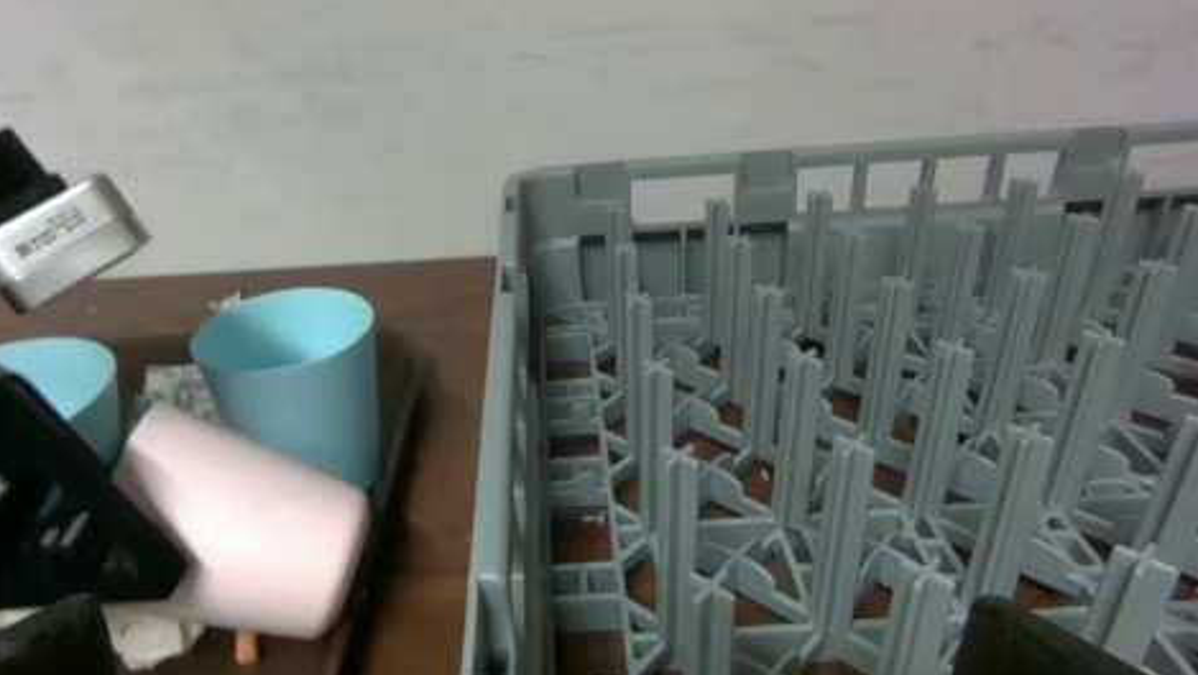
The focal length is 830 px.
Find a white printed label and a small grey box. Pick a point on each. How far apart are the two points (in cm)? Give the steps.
White printed label: at (54, 231), depth ~ 23.2 cm
Small grey box: at (95, 198), depth ~ 23.8 cm
Difference in the image plane ~ 1.4 cm
Depth difference = 23.8 - 23.2 = 0.6 cm
Straight-line distance = sqrt(difference in the image plane**2 + depth difference**2) = sqrt(1.4**2 + 0.6**2) = 1.5 cm
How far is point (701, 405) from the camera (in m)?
0.400
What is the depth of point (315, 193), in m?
0.608
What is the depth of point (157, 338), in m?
0.537
